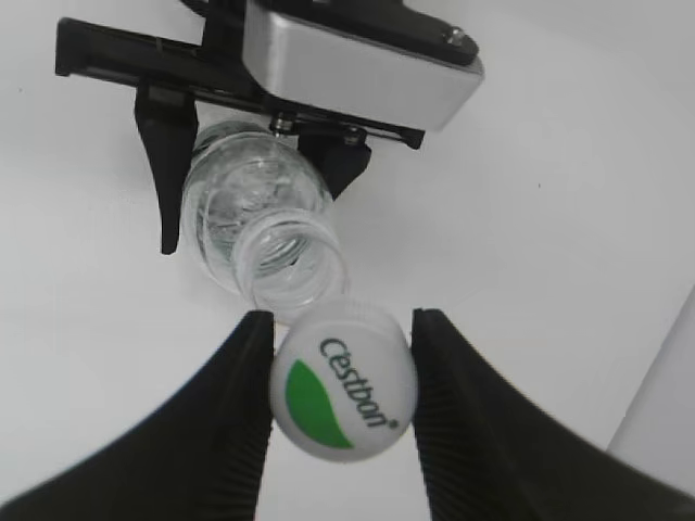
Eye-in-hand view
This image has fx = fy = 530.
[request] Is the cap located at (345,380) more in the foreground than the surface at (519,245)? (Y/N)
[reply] Y.
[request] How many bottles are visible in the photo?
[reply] There is one bottle visible.
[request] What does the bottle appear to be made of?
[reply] The bottle appears to be made of clear plastic.
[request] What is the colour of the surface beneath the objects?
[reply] White or light grey
